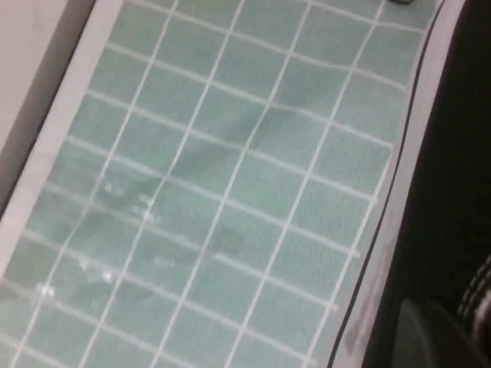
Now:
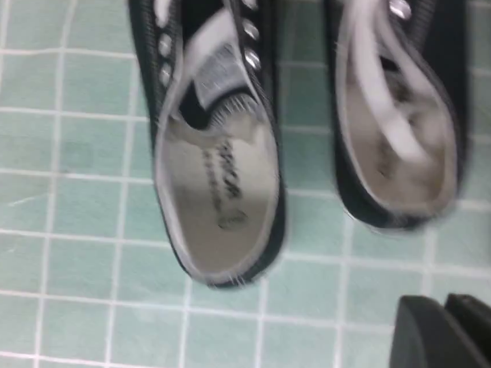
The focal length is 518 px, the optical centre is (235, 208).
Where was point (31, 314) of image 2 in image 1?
[143, 366]
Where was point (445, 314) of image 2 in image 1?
on the gripper
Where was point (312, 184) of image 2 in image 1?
hidden
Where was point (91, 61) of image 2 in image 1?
[268, 165]
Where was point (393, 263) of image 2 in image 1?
out of view
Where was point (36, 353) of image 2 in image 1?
out of view
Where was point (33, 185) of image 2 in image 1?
[181, 253]
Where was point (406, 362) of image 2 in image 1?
on the gripper
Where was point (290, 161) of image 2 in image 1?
hidden
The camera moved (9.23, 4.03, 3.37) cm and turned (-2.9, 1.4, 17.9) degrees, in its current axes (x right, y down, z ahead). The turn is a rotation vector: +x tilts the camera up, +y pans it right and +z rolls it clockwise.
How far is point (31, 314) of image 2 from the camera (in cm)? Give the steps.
Match in image 1: (143, 366)
Lens distortion: small
With the camera's turn undone = (143, 366) rotated by (2.9, -1.4, -17.9) degrees = (180, 361)
Shift in x = 180 − 31 = 149 px
Pixels from centre = 180 − 235 = -55 px
Depth = (focal length × move right − pixels from centre × move ahead) / shift = (518 × 9.23 − (-55) × 3.37) / 149 = (4781.14 − (-185.35)) / 149 = 4966.49 / 149 = 33.3 cm
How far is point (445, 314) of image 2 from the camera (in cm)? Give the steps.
Match in image 1: it moves with the camera, so can't triangulate
Estimated depth ≈ 10.4 cm
